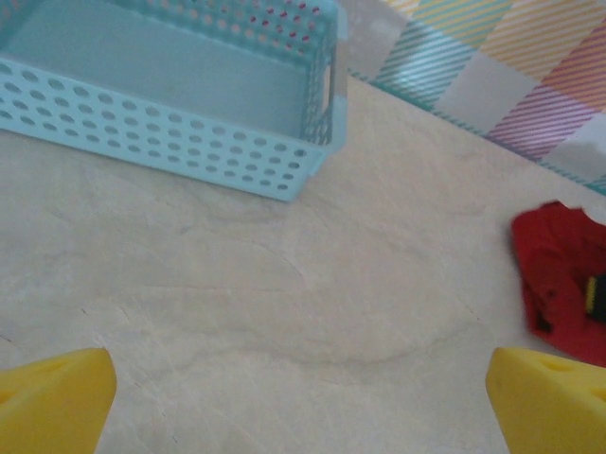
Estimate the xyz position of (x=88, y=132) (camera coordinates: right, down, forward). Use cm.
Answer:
(-15.2, -7.0, 26.9)

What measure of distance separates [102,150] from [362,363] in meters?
0.257

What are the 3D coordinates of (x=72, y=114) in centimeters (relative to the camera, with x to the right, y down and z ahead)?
(-15.5, -7.8, 25.3)

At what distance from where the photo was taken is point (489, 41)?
1.370 feet

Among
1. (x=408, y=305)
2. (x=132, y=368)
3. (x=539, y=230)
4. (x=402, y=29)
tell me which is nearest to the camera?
(x=132, y=368)

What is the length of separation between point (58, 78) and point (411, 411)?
327mm

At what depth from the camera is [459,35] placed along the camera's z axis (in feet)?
1.380

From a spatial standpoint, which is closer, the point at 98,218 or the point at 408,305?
the point at 98,218

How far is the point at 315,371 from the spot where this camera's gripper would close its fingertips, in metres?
0.186

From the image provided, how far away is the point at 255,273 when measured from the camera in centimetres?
28.8

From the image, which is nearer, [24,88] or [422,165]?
[24,88]

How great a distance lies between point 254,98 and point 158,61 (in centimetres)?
9.9

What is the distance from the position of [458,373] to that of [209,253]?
0.727ft

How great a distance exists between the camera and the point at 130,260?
0.861ft

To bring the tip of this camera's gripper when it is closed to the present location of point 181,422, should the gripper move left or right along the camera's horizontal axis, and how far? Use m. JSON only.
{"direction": "left", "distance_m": 0.071}

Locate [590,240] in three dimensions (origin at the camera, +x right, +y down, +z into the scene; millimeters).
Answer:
(301, 13, 378)

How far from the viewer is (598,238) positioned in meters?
0.384

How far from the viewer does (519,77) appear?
0.441 m

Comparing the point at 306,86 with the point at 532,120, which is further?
the point at 532,120

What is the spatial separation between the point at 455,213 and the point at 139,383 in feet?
1.090

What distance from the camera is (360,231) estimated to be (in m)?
0.341

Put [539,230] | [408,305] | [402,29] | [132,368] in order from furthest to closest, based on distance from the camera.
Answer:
1. [402,29]
2. [539,230]
3. [408,305]
4. [132,368]

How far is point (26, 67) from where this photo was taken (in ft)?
0.724

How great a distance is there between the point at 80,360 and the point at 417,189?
363 mm

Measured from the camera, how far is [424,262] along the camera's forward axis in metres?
0.347

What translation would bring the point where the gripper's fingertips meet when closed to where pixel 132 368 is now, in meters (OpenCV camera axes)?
(-0.104, 0.052, 0.137)

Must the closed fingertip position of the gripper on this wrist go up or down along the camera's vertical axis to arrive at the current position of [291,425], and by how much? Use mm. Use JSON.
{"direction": "down", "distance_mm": 94}
